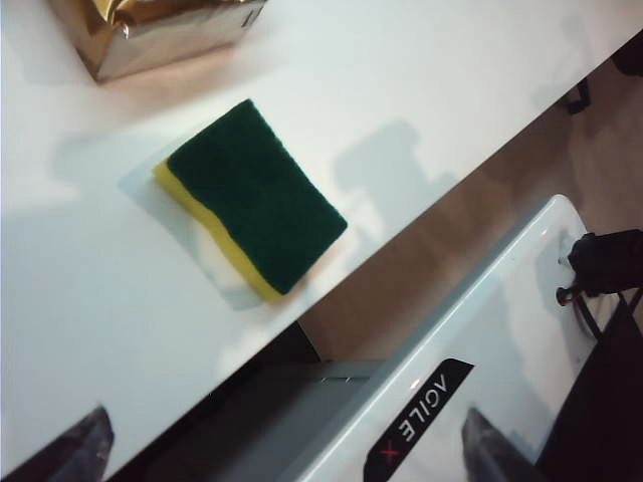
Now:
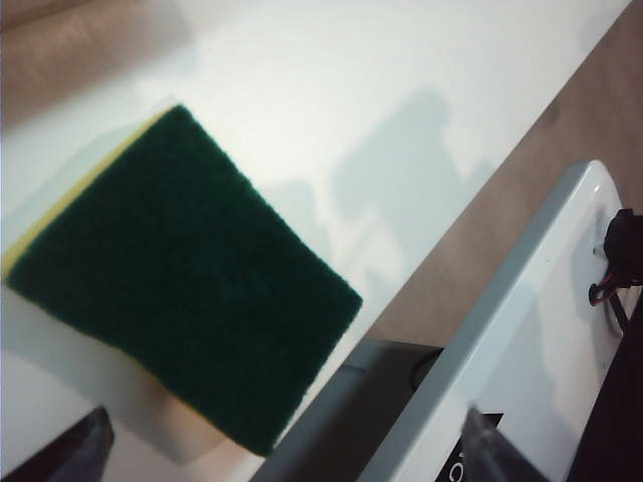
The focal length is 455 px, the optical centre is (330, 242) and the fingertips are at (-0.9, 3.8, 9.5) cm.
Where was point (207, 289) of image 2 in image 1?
[256, 195]
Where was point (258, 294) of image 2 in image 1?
[284, 205]
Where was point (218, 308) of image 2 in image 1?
[262, 206]
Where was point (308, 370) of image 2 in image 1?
[311, 254]
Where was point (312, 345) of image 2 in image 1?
[314, 241]
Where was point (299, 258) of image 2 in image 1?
[309, 190]
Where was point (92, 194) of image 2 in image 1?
[205, 133]
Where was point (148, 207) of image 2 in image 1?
[230, 145]
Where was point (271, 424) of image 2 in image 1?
[289, 277]
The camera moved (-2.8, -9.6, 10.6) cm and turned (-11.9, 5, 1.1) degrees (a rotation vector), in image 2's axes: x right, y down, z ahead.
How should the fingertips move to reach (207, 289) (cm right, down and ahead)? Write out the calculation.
In image 1: (256, 195)
Lens distortion: small
Corrected for the turn = (256, 195) rotated by (11.9, -5, -1.1) degrees = (208, 96)
Disparity in y = 96 − 289 = -193 px
Pixels from centre = 96 − 242 = -146 px
Depth = (focal length × move down − pixels from centre × move ahead) ÷ disparity = (455 × (-9.6) − (-146) × 10.6) ÷ (-193) = (-4368 − (-1547.6)) ÷ (-193) = -2820.4 ÷ (-193) = 14.6 cm
Right of the camera = (x − centre x) × depth ÷ focal length = (207 − 330) × 14.6 ÷ 455 = -3.9 cm
Down from the camera = (y − centre y) × depth ÷ focal length = (289 − 242) × 14.6 ÷ 455 = 1.5 cm
From the fingertips = (right, down, depth) − fingertips = (-3.9, 1.5, 14.6) − (-0.9, 3.8, 9.5) = (-3.0, -2.3, 5.1) cm
Between the fingers? no
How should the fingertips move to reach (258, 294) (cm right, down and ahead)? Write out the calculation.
In image 1: (284, 205)
Lens distortion: small
Corrected for the turn = (284, 205) rotated by (11.9, -5, -1.1) degrees = (239, 107)
Disparity in y = 107 − 294 = -187 px
Pixels from centre = 107 − 242 = -135 px
Depth = (focal length × move down − pixels from centre × move ahead) ÷ disparity = (455 × (-9.6) − (-135) × 10.6) ÷ (-187) = (-4368 − (-1431)) ÷ (-187) = -2937 ÷ (-187) = 15.7 cm
Right of the camera = (x − centre x) × depth ÷ focal length = (258 − 330) × 15.7 ÷ 455 = -2.5 cm
Down from the camera = (y − centre y) × depth ÷ focal length = (294 − 242) × 15.7 ÷ 455 = 1.8 cm
From the fingertips = (right, down, depth) − fingertips = (-2.5, 1.8, 15.7) − (-0.9, 3.8, 9.5) = (-1.6, -2.0, 6.2) cm
Between the fingers? no
